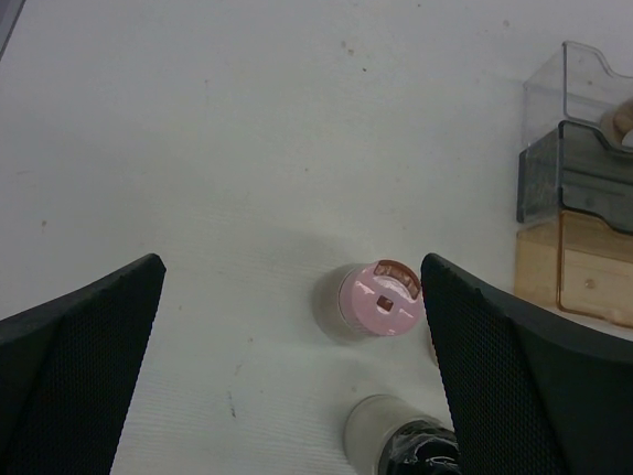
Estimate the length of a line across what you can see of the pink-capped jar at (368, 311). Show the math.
Actual span ≈ 4.4 cm
Edges: (361, 264), (373, 337)
Apparent span = √((373 - 361)² + (337 - 264)²) = 74 px
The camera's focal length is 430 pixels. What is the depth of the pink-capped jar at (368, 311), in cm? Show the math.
Depth = focal length · actual span / apparent span = 430 · 4.4 / 74 = 25.6 cm
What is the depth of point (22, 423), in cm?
8.0
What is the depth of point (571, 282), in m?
0.391
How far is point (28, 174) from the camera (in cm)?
35.3
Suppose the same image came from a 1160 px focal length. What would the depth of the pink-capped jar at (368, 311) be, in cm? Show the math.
Depth = focal length · actual span / apparent span = 1160 · 4.4 / 74 = 69.0 cm
